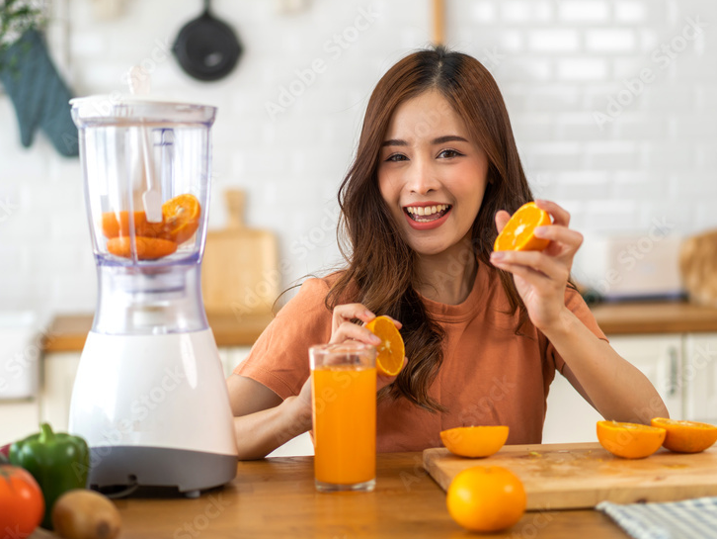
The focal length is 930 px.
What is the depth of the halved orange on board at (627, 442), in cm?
119.0
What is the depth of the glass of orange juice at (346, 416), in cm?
112.7
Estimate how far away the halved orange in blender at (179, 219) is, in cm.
116.2
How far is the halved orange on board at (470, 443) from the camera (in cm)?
120.7
